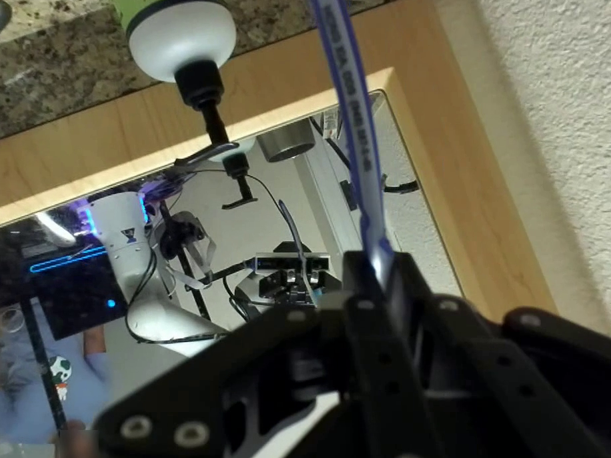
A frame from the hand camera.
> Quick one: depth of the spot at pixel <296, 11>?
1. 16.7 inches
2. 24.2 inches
1. 16.7 inches
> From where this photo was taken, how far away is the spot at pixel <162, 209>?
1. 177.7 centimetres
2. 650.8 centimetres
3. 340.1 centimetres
1. 177.7 centimetres
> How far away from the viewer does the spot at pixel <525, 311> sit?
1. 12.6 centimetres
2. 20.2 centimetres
1. 12.6 centimetres
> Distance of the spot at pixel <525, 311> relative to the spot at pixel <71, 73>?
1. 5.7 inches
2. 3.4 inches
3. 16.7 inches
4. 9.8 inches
3. 16.7 inches
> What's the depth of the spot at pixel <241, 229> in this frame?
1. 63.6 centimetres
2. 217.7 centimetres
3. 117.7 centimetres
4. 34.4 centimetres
2. 217.7 centimetres
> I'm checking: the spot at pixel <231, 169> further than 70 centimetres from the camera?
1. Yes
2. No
2. No
